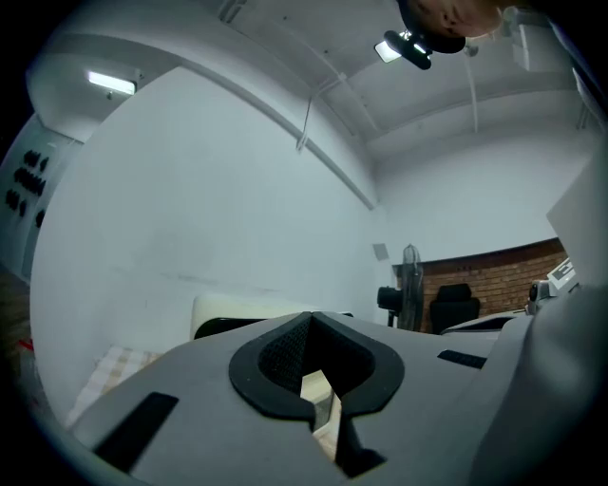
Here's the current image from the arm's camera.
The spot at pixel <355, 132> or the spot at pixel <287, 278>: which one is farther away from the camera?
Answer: The spot at pixel <355, 132>.
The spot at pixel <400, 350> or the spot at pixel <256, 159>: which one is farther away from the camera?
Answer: The spot at pixel <256, 159>.
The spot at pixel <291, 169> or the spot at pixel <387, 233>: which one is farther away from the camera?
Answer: The spot at pixel <387, 233>.
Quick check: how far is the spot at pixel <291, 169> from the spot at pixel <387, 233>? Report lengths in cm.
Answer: ~139.2 centimetres.
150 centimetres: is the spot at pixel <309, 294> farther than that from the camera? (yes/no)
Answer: No.
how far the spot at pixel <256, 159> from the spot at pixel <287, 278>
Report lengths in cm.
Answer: ~66.0 centimetres.
